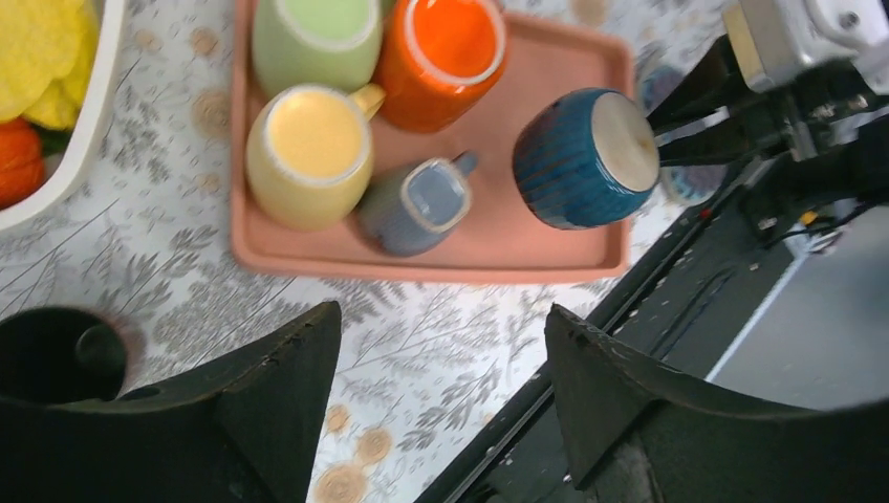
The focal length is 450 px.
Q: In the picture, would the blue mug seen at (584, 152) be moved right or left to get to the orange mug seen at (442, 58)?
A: left
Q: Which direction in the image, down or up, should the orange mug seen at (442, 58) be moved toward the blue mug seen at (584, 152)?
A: down
